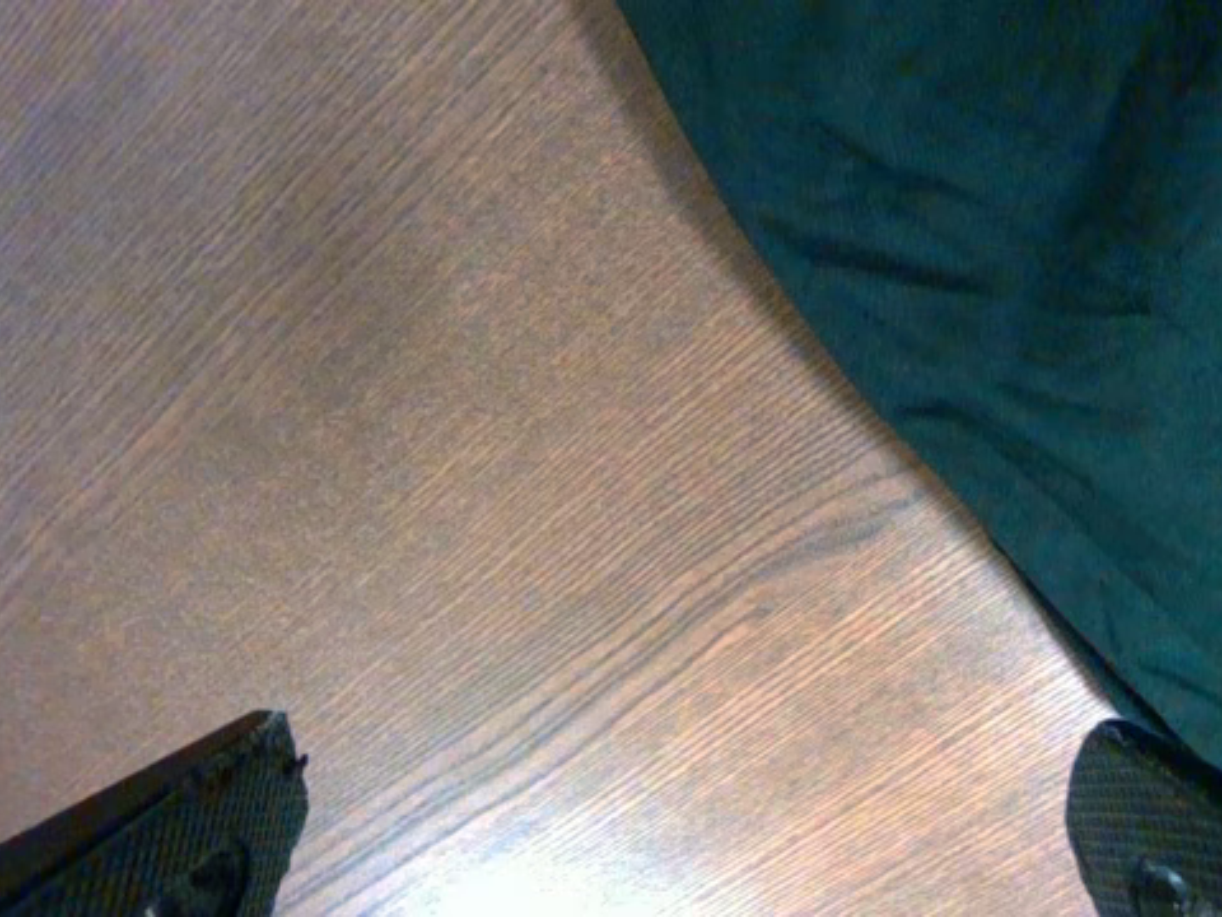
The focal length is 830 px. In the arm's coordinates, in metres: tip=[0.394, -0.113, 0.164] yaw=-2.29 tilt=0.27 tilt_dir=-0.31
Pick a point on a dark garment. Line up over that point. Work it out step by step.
Dark garment: at (1118, 215)
Going straight down, the gripper lands at: (747, 466)
Gap right in the image ~ 0.106 m
Gap up in the image ~ 0.077 m
Image right, in the arm's axes = (cos(yaw), sin(yaw)) = (cos(-2.29), sin(-2.29)) = (-0.659, -0.752)
Image up, in the arm's axes = (-sin(yaw), cos(yaw)) = (0.752, -0.659)
Move = gap right * image right + gap up * image up = 0.106 * (-0.659, -0.752) + 0.077 * (0.752, -0.659) = (-0.012, -0.130) m
New position = tip + move = (0.394, -0.113) + (-0.012, -0.130) = (0.382, -0.243) m
Length of the move = sqrt((-0.012)**2 + (-0.130)**2) = 0.131 m
Lined up to begin with (within 0.02 m)? 0.131 >= 0.02, so no
